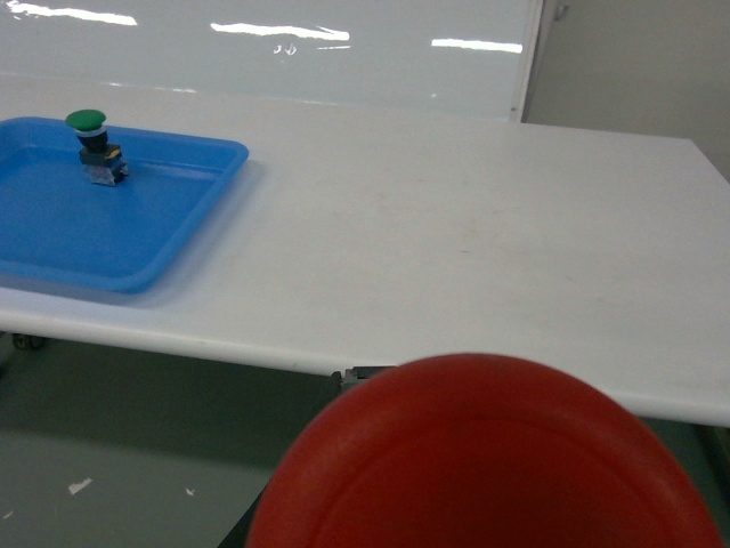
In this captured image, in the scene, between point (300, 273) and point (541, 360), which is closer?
point (541, 360)

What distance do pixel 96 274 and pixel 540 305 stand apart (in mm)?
410

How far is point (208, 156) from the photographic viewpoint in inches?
20.88

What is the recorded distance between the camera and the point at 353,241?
0.481 metres

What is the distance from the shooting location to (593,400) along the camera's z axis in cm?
7.7

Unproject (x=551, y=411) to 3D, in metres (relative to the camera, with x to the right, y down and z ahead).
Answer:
(0.028, 0.020, 0.075)

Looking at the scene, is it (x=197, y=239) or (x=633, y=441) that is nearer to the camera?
(x=633, y=441)

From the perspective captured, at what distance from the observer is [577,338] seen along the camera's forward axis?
15.94 inches

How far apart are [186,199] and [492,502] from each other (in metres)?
0.516

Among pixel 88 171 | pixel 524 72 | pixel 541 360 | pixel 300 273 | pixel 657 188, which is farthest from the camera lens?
pixel 524 72

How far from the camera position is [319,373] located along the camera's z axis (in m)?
0.376

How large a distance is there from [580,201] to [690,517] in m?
0.557

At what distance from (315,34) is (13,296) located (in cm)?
52.1

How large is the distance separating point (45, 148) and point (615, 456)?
0.665 metres

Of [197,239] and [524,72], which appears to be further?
[524,72]

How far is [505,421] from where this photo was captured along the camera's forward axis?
0.073 m

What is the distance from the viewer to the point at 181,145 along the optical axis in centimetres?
52.8

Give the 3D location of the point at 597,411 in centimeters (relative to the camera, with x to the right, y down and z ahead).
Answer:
(3.6, 2.1, 7.6)

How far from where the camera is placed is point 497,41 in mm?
672

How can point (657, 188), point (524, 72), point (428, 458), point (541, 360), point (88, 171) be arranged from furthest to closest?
point (524, 72)
point (657, 188)
point (88, 171)
point (541, 360)
point (428, 458)

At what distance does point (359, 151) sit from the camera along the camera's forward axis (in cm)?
61.7

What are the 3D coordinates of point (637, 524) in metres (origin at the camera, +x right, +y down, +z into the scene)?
(0.036, 0.033, 0.063)

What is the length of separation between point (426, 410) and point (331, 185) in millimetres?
502
